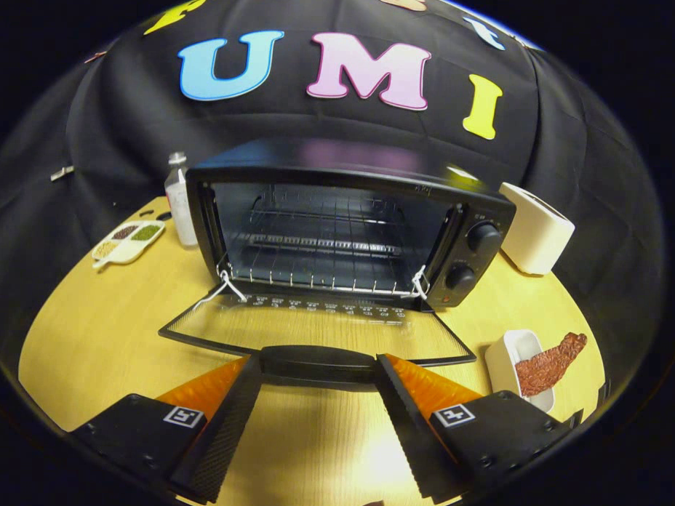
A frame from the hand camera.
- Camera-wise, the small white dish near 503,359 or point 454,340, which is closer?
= small white dish near 503,359
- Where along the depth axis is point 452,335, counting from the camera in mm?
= 262
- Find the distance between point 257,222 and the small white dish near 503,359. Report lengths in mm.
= 404
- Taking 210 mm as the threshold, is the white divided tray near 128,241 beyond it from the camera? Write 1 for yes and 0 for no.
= 1
